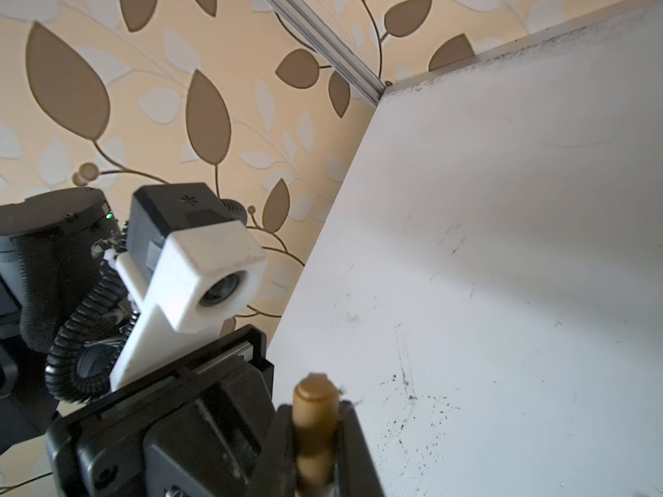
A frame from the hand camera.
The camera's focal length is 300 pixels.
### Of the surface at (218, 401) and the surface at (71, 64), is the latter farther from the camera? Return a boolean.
True

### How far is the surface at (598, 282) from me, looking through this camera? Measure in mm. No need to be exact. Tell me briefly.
Somewhere near 265 mm.

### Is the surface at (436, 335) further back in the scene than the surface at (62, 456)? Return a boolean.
True

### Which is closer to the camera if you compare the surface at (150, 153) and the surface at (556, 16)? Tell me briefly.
The closer one is the surface at (556, 16).

